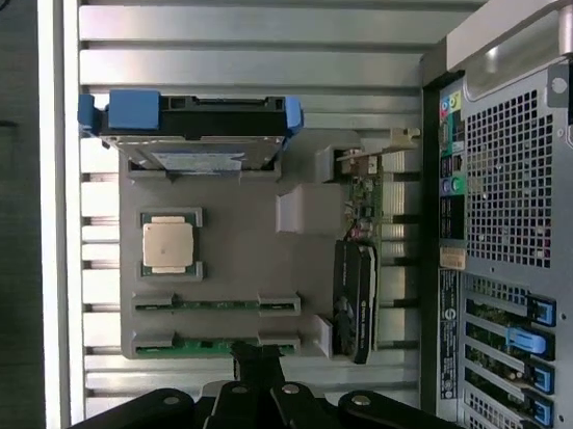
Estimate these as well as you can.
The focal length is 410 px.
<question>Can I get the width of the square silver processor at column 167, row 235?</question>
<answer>4.4 centimetres, roughly.</answer>
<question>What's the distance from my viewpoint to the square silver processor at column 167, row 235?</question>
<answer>I'd estimate 35.5 centimetres.</answer>
